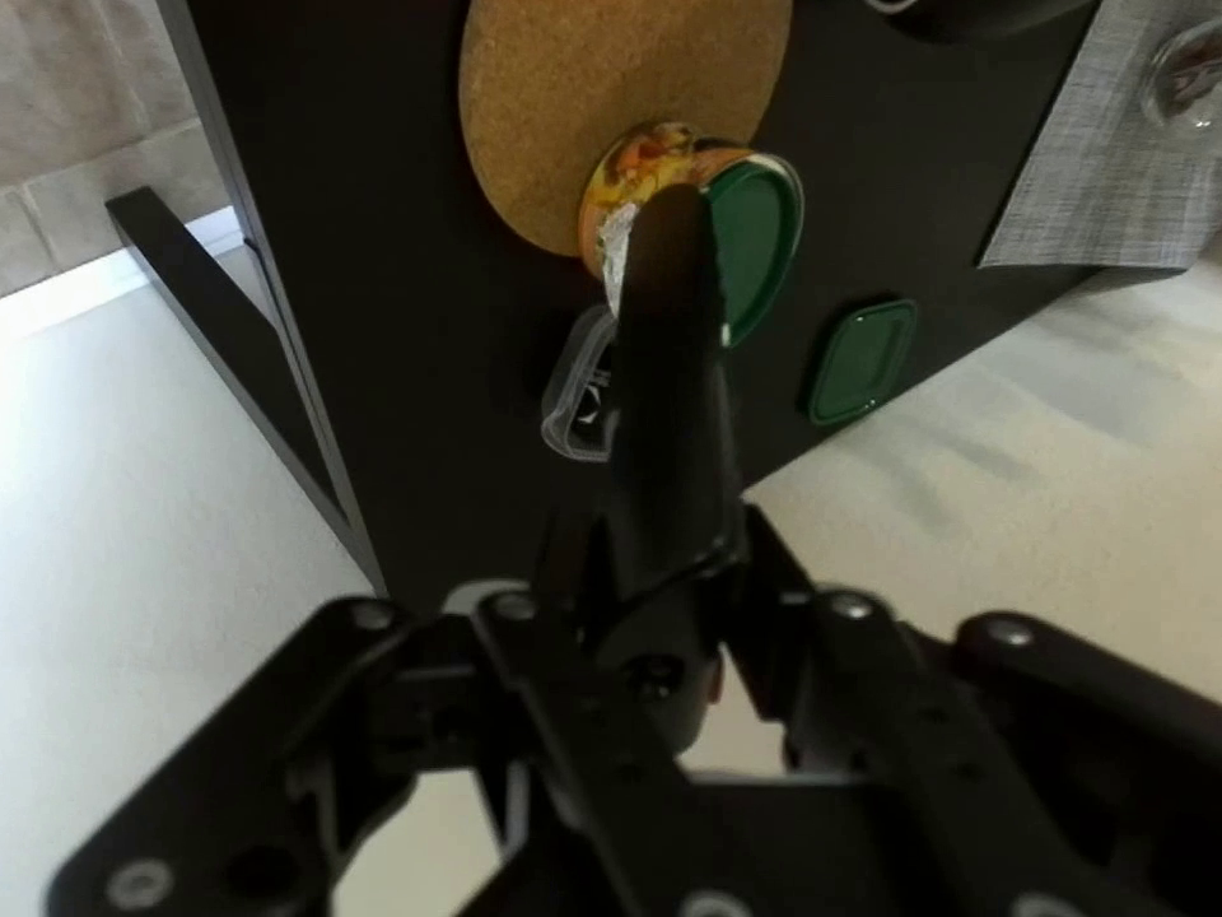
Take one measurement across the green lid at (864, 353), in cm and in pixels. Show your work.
Real size ≈ 9.0 cm
Endpoints: (838, 421), (885, 303)
Size in the image = √((885 − 838)² + (421 − 303)²) = 127 px
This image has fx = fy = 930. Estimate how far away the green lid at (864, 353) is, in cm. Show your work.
Depth = focal length × real size ÷ size in the image = 930 × 9.0 ÷ 127 = 65.9 cm
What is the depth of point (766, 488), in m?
0.670
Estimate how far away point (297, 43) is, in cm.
34.0
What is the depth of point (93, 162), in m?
0.973
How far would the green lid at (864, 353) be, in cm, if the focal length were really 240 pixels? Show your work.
Depth = focal length × real size ÷ size in the image = 240 × 9.0 ÷ 127 = 17.0 cm
